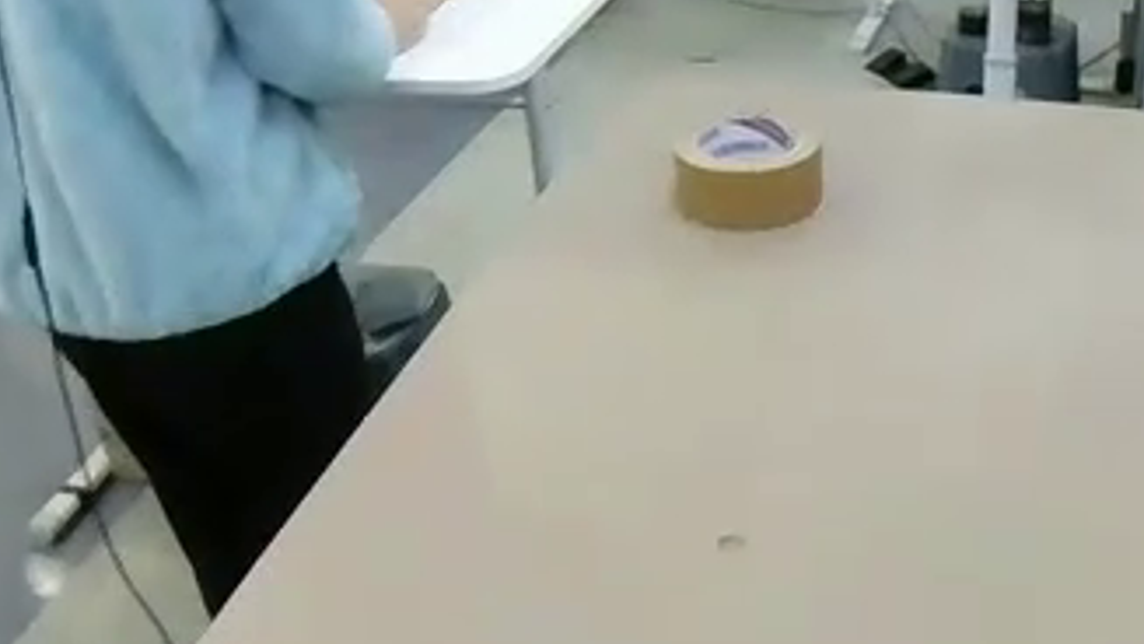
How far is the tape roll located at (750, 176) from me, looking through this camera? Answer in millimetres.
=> The depth is 890 millimetres.
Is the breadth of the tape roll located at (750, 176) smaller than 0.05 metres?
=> No.
